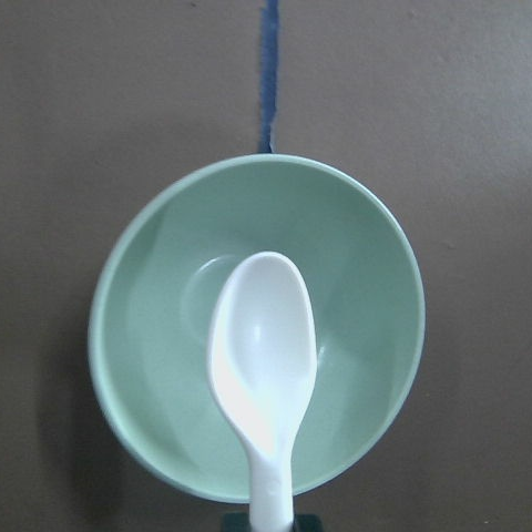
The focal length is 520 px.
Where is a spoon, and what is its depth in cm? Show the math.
Position in the image: (263, 343)
Opposite edges: (212, 391), (311, 391)
Size in pixels = 311 − 212 = 99 px
Actual size ≈ 2.9 cm
Distance = focal length × actual size ÷ size in pixels = 520 × 2.9 ÷ 99 = 15.2 cm
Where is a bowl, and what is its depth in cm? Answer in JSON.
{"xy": [293, 205], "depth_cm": 22.8}
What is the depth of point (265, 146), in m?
0.254
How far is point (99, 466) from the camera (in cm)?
24.0
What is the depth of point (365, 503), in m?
0.280
